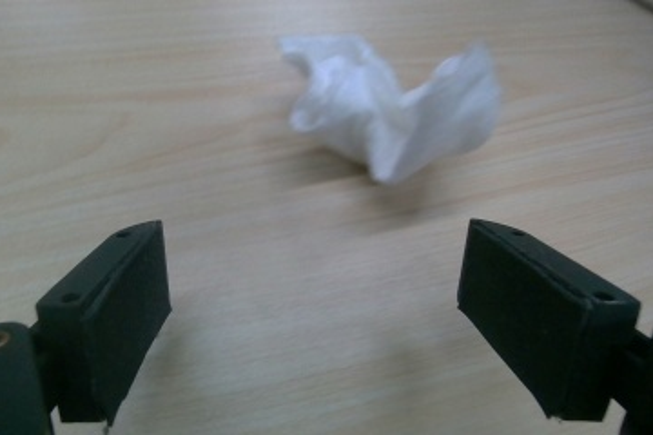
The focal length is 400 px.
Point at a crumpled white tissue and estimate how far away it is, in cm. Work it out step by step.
Location: (394, 109)
Opposite edges: (292, 109), (497, 109)
Span in the image = 497 − 292 = 205 px
Real span ≈ 6.5 cm
Depth = focal length × real span ÷ span in the image = 400 × 6.5 ÷ 205 = 12.7 cm
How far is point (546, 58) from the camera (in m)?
0.197
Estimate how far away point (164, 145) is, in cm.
14.9
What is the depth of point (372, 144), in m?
0.134
